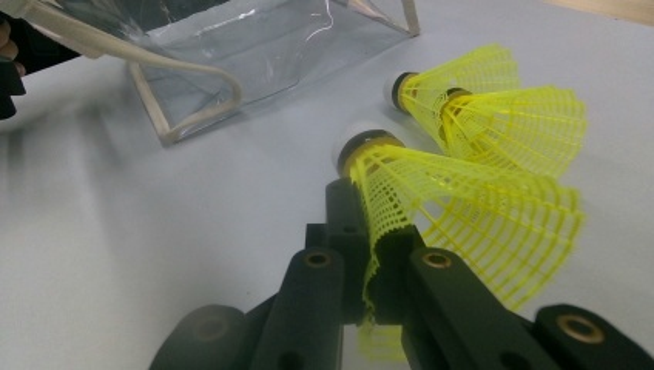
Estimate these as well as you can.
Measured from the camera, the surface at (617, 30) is 260 mm away.
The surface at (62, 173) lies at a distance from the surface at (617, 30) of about 447 mm.
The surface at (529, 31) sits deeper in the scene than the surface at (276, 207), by 81 mm.
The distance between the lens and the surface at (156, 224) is 207 mm.
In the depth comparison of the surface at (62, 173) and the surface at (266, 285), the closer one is the surface at (266, 285).
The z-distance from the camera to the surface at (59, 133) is 298 mm.
